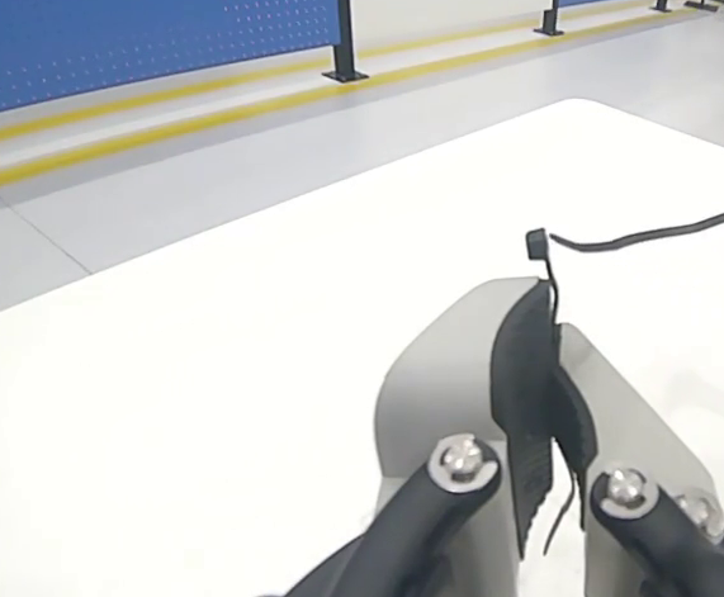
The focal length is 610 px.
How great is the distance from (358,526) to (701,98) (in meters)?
2.92

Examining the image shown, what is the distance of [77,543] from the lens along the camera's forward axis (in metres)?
0.30

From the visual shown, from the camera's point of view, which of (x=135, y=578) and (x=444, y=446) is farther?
(x=135, y=578)

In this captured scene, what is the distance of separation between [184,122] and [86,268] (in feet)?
2.75

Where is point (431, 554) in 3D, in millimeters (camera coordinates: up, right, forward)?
(-36, 9, 83)

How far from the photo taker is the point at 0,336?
0.42 meters

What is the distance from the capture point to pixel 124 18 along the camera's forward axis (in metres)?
2.01

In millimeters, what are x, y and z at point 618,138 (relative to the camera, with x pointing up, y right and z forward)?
(179, 274, 629)

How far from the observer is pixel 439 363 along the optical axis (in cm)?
10.7

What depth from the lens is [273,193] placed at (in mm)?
1852

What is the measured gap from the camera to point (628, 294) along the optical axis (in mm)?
410

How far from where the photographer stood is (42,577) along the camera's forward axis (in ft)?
0.93

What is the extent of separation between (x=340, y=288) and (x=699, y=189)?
0.36 m

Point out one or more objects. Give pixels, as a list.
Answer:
- zip tie (662,232)

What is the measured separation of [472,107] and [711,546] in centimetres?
252.1

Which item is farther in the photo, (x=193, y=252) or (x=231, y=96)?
(x=231, y=96)

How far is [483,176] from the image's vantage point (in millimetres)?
562

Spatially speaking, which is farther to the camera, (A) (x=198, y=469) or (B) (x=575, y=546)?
(A) (x=198, y=469)
